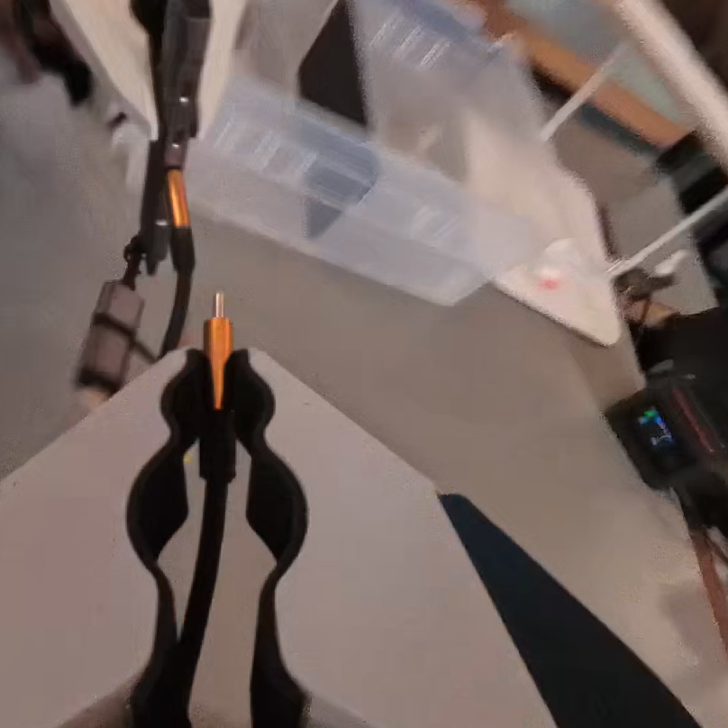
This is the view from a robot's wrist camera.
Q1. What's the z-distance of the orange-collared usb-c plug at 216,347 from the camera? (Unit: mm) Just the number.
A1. 138

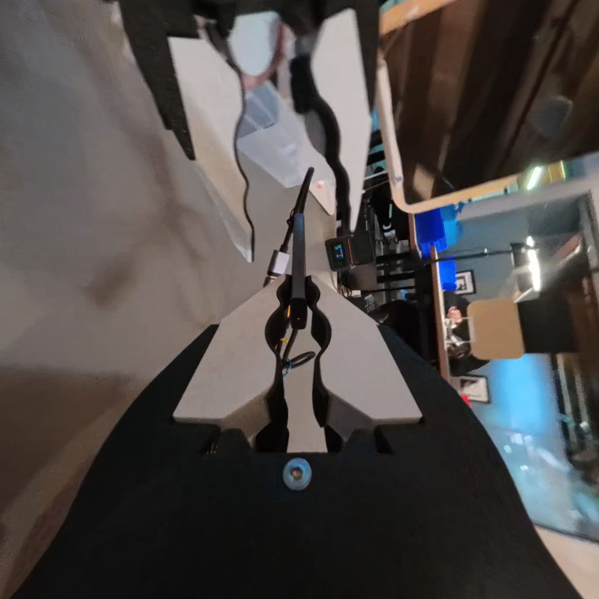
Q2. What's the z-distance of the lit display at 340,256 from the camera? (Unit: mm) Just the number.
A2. 563

